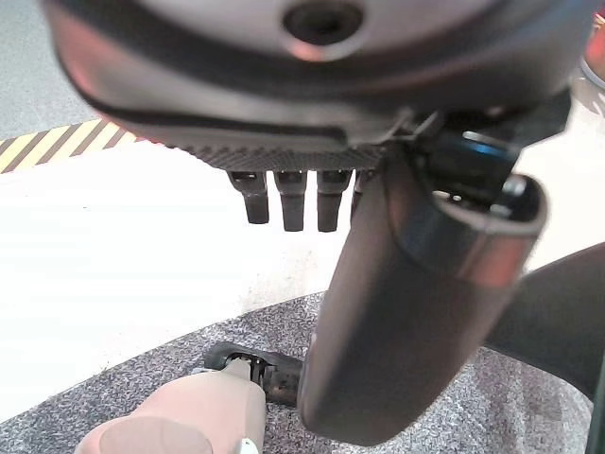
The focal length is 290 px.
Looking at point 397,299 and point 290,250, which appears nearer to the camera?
point 397,299

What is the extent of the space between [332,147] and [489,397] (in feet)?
2.05

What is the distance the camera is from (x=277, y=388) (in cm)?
43.7

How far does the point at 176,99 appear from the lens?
0.172 ft

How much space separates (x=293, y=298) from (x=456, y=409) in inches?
13.46

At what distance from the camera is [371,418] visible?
0.237 feet

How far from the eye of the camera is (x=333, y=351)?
0.219ft

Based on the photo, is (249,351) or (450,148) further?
(249,351)

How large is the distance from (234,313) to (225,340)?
0.154 ft

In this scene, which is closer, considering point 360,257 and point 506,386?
point 360,257

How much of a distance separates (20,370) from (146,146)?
0.44m

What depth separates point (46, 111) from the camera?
0.59 metres

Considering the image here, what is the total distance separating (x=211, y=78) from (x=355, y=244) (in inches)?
1.69

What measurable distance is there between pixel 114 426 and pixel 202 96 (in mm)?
206

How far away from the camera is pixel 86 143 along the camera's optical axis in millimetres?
578

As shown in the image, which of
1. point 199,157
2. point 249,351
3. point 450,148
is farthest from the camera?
point 249,351

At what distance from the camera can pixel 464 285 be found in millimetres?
48

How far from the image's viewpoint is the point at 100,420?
1.374ft

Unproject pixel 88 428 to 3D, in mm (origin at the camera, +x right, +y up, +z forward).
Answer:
(-336, -278, 413)

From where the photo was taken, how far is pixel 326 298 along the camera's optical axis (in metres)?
0.08

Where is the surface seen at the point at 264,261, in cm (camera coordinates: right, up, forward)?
(-10.2, -4.4, 54.7)

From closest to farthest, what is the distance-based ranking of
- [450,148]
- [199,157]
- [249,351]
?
1. [450,148]
2. [199,157]
3. [249,351]

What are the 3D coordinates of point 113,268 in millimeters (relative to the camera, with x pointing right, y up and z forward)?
(-359, -52, 504)
